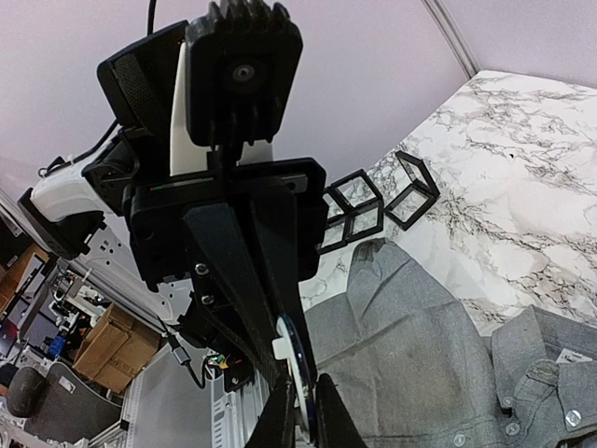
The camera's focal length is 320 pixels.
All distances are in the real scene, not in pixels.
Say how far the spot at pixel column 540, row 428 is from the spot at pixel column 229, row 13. 11.1 inches.
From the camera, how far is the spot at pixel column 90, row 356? 29.2 inches.
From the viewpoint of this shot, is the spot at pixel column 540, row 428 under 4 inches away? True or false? False.
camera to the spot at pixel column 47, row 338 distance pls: 106.5 inches.
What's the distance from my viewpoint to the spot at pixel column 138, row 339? 30.5 inches.
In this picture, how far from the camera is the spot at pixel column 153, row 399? 25.8 inches.
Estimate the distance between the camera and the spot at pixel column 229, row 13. 2.9 inches.
